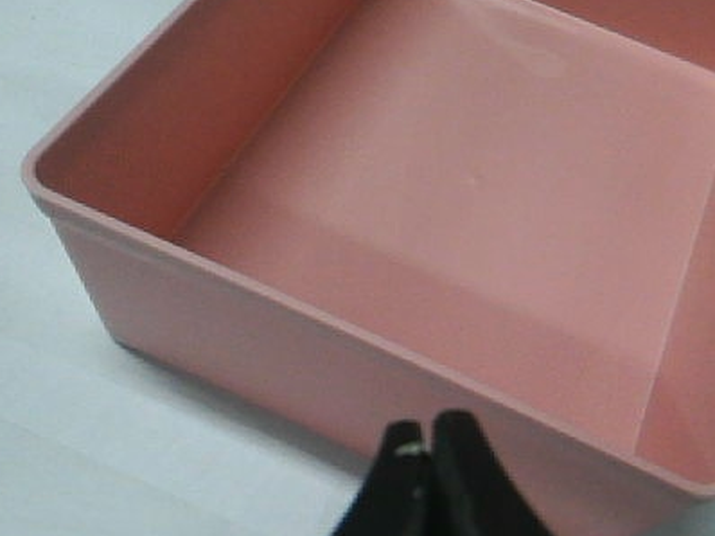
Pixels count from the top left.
Query: Does the spot at pixel (451, 58) lie beyond 38 in of the camera?
Result: No.
Query: Depth estimate for the spot at pixel (128, 396), please.
Result: 13.9 in.
Query: Give me the depth of the spot at pixel (604, 468).
Result: 10.2 in.
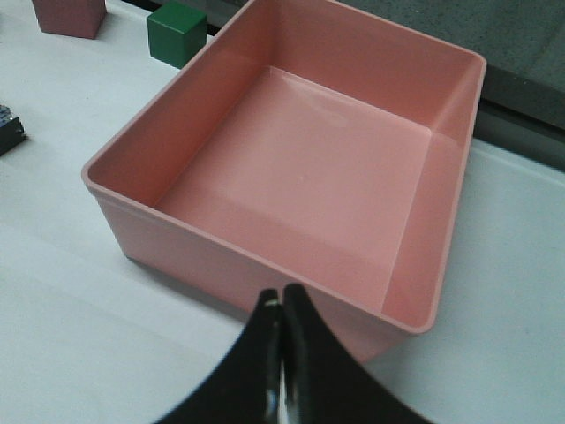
Query: Does the spot at pixel (161, 294) lie beyond 6 in of the camera?
Result: Yes.
Query: Depth estimate for the spot at pixel (169, 343), please.
Result: 12.7 in.
Query: Give me the depth of the spot at pixel (529, 64).
Result: 18.1 in.
